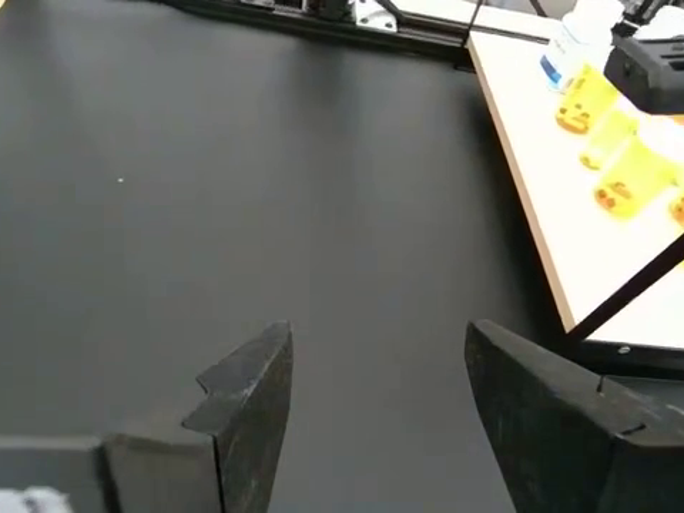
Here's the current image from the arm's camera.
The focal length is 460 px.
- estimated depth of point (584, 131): 17.1 inches
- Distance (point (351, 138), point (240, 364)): 15.1 inches
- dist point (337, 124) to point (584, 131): 9.2 inches
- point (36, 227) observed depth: 12.4 inches
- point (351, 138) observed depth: 17.3 inches
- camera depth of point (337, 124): 17.7 inches
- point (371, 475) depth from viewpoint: 10.3 inches
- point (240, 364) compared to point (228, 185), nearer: point (240, 364)
